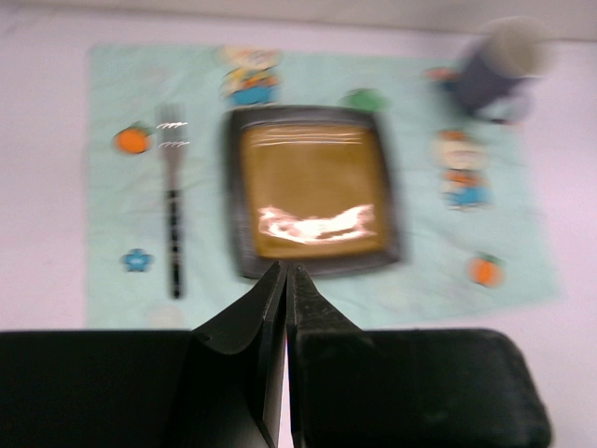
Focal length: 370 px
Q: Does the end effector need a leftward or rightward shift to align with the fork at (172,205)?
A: Left.
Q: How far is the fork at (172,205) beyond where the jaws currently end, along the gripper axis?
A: 19.4 cm.
